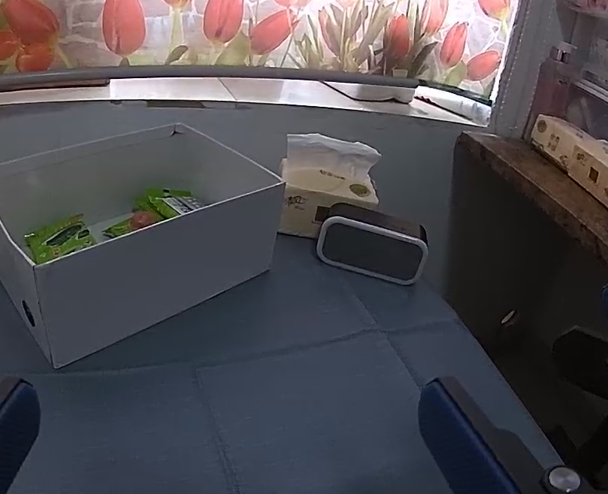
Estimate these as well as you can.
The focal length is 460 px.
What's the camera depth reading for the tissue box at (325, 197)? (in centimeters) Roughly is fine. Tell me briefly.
The distance from the camera to the tissue box at (325, 197) is 60cm.
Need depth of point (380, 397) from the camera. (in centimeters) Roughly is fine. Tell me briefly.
The depth of point (380, 397) is 43cm.
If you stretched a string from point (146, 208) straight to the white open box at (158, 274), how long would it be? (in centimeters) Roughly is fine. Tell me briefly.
Measured point to point, point (146, 208) and the white open box at (158, 274) are 17cm apart.
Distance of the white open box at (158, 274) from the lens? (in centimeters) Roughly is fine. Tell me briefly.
The white open box at (158, 274) sits 42cm from the camera.
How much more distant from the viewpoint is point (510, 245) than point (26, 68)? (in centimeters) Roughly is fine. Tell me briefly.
Compared with point (26, 68), point (510, 245) is farther from the lens by 67cm.
